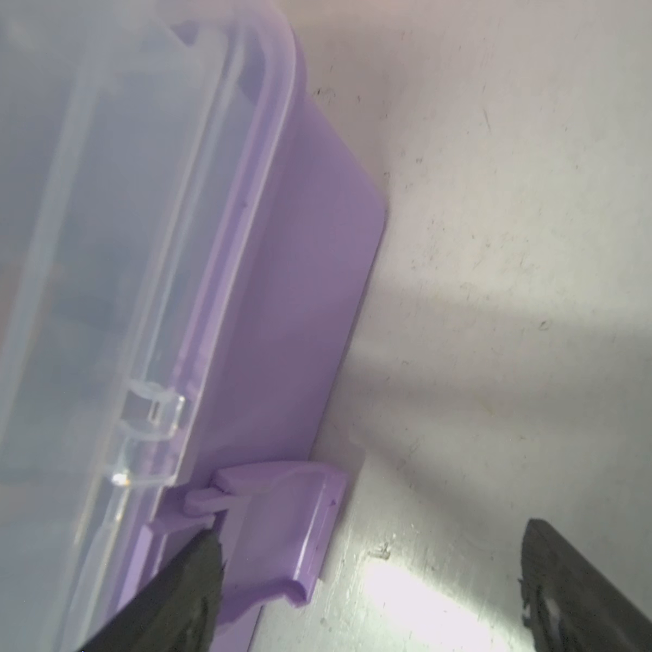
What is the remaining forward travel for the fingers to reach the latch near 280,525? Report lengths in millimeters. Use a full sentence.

Projected onto the approach axis, the distance from the fingertips to the latch near 280,525 comes to 19 mm.

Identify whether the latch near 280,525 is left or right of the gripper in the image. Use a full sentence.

Relative to the end effector, the latch near 280,525 falls on the left.

